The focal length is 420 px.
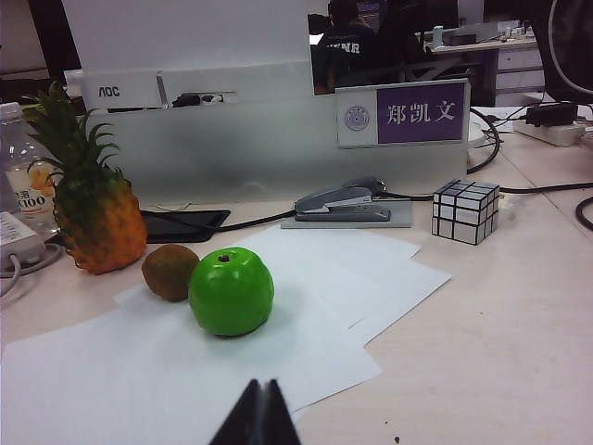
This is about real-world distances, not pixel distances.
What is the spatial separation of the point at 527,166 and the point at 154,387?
67.7 cm

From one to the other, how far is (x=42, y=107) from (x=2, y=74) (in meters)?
4.866

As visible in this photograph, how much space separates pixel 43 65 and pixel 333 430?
4.946 metres

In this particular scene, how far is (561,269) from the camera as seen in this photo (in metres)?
0.436

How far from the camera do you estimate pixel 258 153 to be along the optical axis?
685 mm

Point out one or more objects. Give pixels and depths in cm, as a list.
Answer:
- kiwi (170,271): 44.0 cm
- silver cube (465,209): 49.2 cm
- pineapple (95,211): 49.6 cm
- apple (232,290): 36.5 cm
- stapler (343,203): 59.1 cm

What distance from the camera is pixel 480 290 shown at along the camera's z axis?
417mm

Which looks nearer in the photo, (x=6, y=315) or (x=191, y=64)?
(x=6, y=315)

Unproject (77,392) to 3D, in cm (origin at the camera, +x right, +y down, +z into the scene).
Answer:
(-18.3, 14.0, 34.6)

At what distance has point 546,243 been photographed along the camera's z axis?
19.17 inches

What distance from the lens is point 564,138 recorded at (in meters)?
0.808

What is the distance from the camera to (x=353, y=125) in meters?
0.633

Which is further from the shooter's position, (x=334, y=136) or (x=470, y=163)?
(x=470, y=163)

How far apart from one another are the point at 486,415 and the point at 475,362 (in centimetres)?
5.1

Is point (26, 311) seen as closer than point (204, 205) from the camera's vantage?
Yes

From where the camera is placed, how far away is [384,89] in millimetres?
602

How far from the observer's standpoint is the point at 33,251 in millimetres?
566

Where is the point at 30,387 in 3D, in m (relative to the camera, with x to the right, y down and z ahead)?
(-0.230, 0.141, 0.357)
